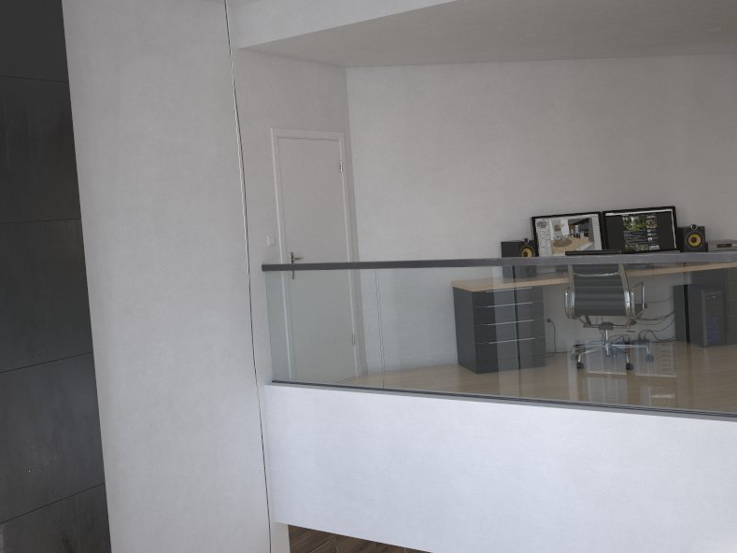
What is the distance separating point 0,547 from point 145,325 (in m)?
1.61

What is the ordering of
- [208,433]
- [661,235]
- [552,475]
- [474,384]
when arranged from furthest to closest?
1. [661,235]
2. [208,433]
3. [474,384]
4. [552,475]

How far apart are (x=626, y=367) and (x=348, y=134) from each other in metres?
3.41

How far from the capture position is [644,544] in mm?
4787

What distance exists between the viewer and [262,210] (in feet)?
20.5

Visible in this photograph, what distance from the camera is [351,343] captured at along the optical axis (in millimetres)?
5878

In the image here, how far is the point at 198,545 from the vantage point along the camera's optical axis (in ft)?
18.6

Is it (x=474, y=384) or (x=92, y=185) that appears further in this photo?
(x=474, y=384)

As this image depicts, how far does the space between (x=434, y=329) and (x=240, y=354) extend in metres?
1.48

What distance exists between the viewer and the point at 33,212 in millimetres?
4244

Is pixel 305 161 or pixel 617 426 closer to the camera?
pixel 617 426

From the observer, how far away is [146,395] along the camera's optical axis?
528 cm

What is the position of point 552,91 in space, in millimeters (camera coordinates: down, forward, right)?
(-1707, 7597, 1694)

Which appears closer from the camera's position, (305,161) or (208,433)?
(208,433)

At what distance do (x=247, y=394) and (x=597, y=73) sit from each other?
439cm

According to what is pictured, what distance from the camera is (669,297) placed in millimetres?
4653

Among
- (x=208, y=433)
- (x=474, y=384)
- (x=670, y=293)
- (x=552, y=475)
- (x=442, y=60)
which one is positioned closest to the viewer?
(x=670, y=293)

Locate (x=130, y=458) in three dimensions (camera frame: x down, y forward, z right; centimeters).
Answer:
(113, 517, -148)

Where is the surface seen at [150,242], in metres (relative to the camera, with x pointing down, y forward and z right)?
(-0.22, 5.32, -1.40)

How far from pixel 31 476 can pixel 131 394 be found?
102 cm

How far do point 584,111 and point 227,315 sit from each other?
3.93 metres

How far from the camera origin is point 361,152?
7270mm

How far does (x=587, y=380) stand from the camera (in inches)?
196
